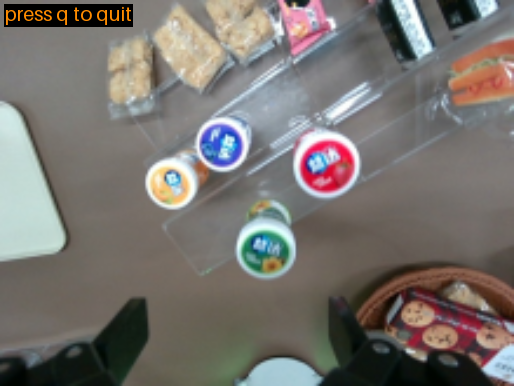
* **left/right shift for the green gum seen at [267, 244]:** right 0.6 in
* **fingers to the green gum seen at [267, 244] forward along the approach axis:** 4.9 in
